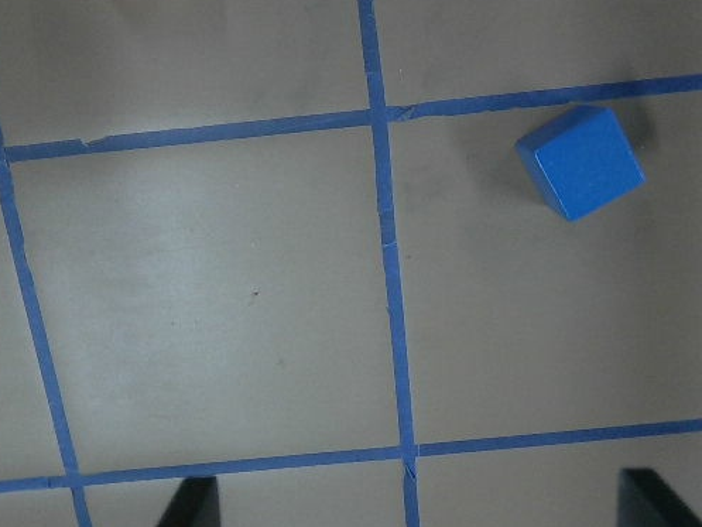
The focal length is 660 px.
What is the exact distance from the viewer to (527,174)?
1.379 feet

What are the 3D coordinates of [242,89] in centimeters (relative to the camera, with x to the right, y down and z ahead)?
(-6.8, -10.9, 41.0)

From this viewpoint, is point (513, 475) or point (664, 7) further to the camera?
point (513, 475)

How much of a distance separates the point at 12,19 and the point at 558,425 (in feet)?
1.47

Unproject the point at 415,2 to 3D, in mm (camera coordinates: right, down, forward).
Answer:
(39, -158, 394)

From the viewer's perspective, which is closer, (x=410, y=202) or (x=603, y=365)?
(x=410, y=202)

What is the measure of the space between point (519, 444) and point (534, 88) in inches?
9.79

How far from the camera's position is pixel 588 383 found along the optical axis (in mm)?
459

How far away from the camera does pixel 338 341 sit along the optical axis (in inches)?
17.88

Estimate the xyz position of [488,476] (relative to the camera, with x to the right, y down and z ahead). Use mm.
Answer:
(100, 156, 480)

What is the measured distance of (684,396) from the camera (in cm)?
46.0

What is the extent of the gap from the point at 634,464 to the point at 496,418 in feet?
0.36

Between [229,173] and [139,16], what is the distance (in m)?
0.11

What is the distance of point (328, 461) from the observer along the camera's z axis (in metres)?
0.48

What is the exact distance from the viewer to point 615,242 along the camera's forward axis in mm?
431

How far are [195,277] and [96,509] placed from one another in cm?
19.9

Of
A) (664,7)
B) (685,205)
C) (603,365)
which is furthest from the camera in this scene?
(603,365)

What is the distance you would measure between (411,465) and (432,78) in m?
0.27

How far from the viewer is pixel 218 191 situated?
0.43 metres

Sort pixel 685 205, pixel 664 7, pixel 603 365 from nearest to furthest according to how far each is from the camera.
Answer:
pixel 664 7
pixel 685 205
pixel 603 365

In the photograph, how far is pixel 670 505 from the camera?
0.12 meters

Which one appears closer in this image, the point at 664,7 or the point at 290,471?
the point at 664,7

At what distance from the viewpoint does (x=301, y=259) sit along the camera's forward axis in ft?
1.44
